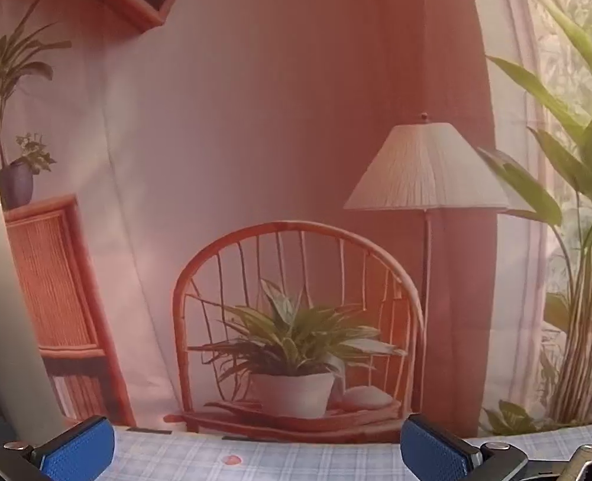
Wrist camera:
Looking at this photo, what's the depth of the surface at x=171, y=15 (centimetres)? 58.9cm
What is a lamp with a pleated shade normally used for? Lighting a room
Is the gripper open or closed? Open
From this vantage point, how far off is the printed backdrop located at x=290, y=196 (centimetres)? 63.2cm
Looking at this photo, what's the depth of the surface at x=81, y=332 (centimetres)? 73.5cm
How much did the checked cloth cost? Can't tell from the photo
